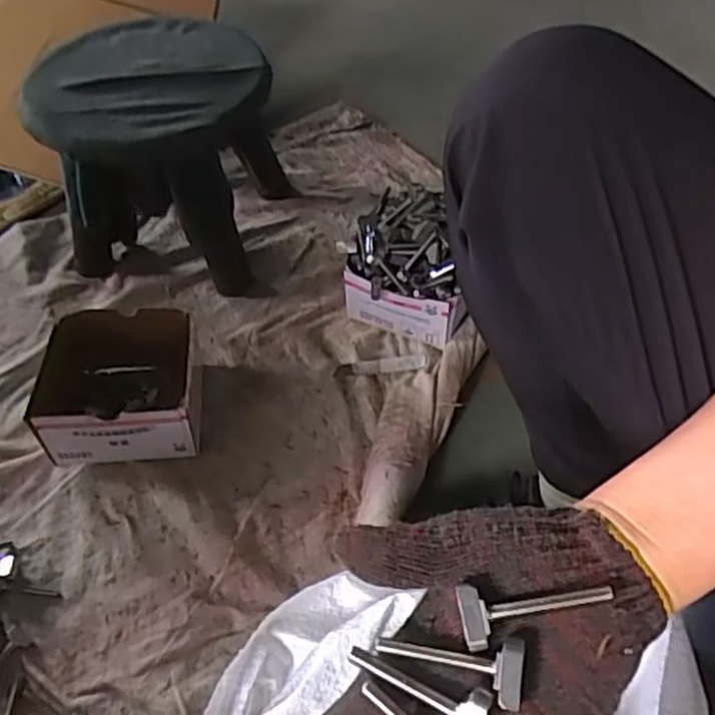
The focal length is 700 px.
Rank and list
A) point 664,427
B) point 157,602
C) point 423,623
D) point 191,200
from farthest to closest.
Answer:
point 191,200 → point 157,602 → point 664,427 → point 423,623

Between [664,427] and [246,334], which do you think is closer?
[664,427]

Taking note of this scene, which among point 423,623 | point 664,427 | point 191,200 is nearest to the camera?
point 423,623

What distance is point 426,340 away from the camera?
78.9 cm

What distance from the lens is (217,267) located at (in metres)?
0.868

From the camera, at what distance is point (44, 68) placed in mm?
768

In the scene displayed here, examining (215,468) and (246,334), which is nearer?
(215,468)

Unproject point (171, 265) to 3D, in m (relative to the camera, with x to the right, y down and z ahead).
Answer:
(-0.237, -0.117, 0.890)

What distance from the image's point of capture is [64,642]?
0.608m

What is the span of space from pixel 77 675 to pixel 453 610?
1.423 feet

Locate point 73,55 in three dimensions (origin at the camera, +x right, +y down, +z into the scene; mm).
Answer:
(-320, -341, 788)

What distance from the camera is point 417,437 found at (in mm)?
691

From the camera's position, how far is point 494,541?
0.297m

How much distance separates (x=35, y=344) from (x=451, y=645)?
0.689 m

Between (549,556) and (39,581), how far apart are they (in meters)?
0.527

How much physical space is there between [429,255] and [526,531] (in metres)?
0.479

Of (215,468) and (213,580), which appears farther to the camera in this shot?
(215,468)

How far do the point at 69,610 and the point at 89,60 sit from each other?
1.913 feet

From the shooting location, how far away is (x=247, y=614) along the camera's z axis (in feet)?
2.011

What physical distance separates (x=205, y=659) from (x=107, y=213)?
564 millimetres

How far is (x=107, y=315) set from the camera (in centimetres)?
72.9

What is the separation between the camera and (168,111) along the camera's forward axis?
2.354ft

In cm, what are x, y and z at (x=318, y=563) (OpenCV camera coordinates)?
(-3.5, 18.8, 64.0)
